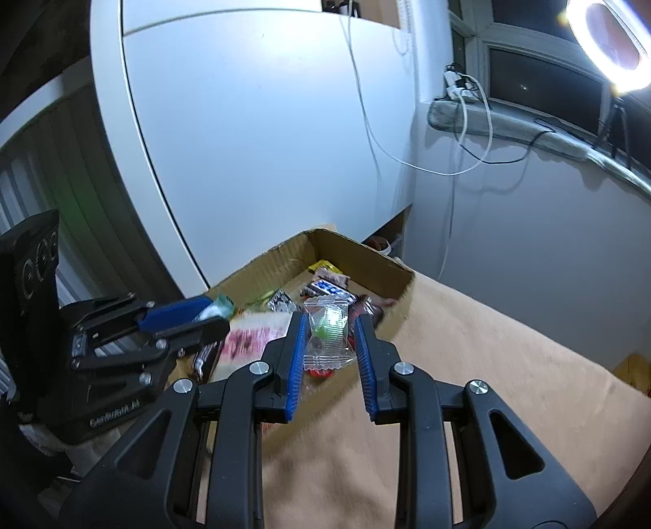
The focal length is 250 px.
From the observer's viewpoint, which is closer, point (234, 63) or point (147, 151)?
point (147, 151)

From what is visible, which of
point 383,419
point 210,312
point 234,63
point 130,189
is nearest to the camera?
point 383,419

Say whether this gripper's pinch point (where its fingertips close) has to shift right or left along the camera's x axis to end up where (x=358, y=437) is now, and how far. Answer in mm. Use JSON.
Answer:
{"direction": "right", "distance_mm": 27}

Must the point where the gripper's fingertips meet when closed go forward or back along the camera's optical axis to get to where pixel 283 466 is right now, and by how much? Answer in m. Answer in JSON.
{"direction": "forward", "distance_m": 0.031}

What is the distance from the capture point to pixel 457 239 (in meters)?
0.678

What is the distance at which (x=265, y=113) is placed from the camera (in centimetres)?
30.0

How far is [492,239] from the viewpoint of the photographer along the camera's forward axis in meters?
0.588

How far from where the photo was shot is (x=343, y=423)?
0.192 m

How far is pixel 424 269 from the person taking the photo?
0.831 meters

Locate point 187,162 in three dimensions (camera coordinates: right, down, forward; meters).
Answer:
(-0.169, -0.115, 0.255)

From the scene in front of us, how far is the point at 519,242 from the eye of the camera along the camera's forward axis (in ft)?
1.716

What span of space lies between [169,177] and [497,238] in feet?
2.414

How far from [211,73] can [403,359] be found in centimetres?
39.5

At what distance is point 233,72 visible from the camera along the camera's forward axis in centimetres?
23.7

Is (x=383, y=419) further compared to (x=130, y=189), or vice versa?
(x=130, y=189)

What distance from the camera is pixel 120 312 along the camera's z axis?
4.71 inches

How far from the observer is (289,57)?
276 mm

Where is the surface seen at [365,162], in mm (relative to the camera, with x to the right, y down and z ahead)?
(83, -203, 502)

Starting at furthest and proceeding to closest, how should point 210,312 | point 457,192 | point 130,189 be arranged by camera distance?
point 457,192 > point 130,189 > point 210,312

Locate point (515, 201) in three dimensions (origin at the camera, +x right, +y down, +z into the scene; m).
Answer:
(0.474, -0.142, 0.485)

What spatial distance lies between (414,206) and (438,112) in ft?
1.021

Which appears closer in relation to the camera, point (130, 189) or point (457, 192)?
point (130, 189)

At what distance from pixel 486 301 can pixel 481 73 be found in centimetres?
109.7

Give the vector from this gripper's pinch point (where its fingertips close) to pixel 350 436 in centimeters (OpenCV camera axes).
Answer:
(2.0, 12.3, 5.2)

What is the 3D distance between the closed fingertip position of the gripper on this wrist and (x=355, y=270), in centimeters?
19.4

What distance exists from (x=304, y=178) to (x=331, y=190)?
0.076 metres

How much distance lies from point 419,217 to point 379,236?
0.483ft
